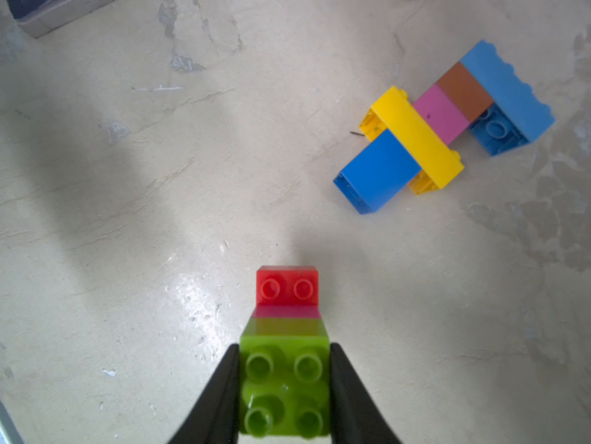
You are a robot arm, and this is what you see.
- Determine the distance from the pink brick at x=433, y=105 to the green brick at x=283, y=344. Use cm. Reply in plain English.
- They're about 15.3cm apart.
- Can u tell how long the pink brick at x=433, y=105 is
Use cm. Reply in plain English.
- Roughly 3.1cm.
- For this image, determine the depth of the pink brick at x=433, y=105. Use cm. Reply in plain English.
- Roughly 15.1cm.
- What's the pink brick at x=433, y=105's width in cm? Reply in plain English.
- Best guess: 1.9cm.
